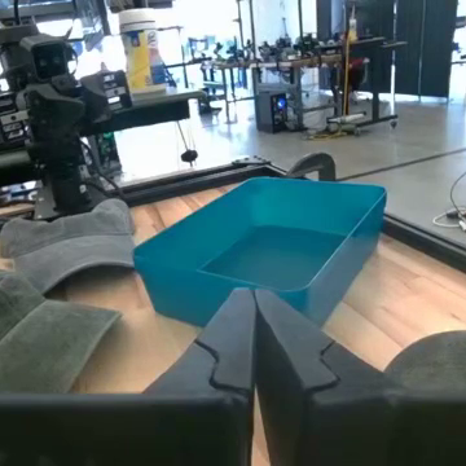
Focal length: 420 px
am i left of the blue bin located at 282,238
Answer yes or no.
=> yes
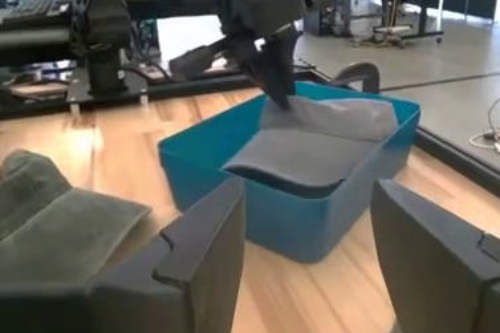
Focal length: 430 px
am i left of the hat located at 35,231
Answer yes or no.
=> no
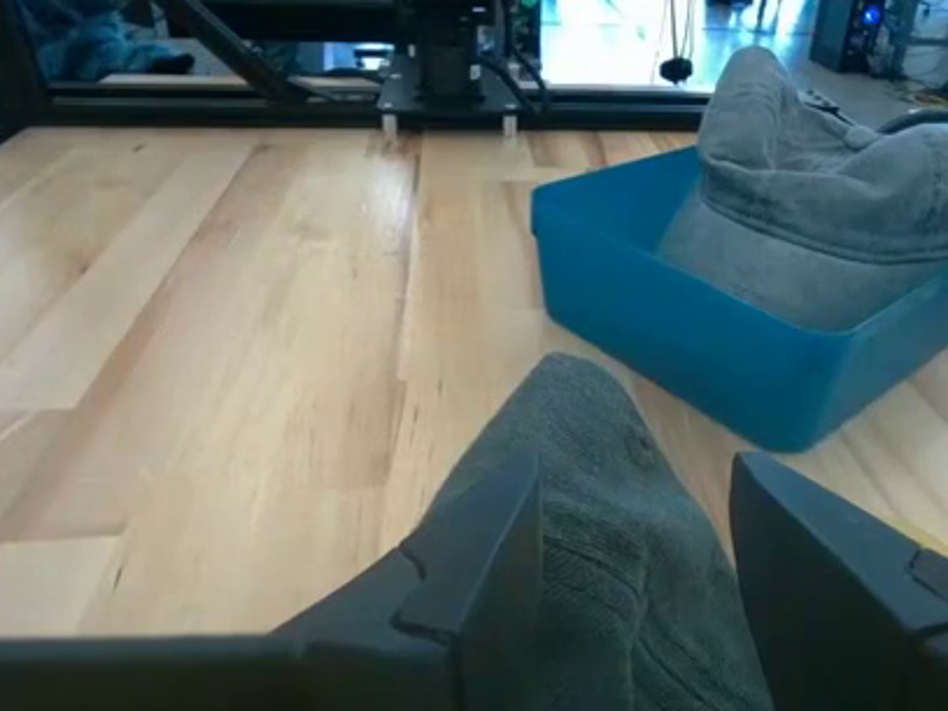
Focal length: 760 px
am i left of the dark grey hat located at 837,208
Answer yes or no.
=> yes
